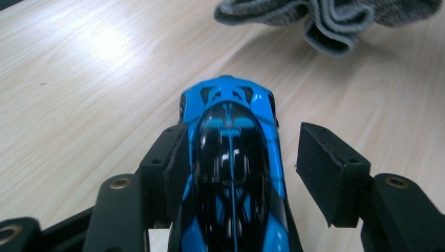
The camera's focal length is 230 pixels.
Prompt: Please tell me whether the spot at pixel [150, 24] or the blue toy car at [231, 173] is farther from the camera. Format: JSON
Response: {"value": "spot at pixel [150, 24]"}

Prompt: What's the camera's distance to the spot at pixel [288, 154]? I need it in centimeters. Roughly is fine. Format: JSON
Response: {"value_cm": 17}

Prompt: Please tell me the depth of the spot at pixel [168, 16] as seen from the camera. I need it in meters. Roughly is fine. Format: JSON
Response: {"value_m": 0.25}

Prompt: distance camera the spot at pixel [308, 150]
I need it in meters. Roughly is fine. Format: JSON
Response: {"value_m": 0.09}

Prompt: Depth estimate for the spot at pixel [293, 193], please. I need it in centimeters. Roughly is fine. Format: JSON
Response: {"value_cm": 15}

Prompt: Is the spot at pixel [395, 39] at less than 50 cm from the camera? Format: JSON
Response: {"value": true}

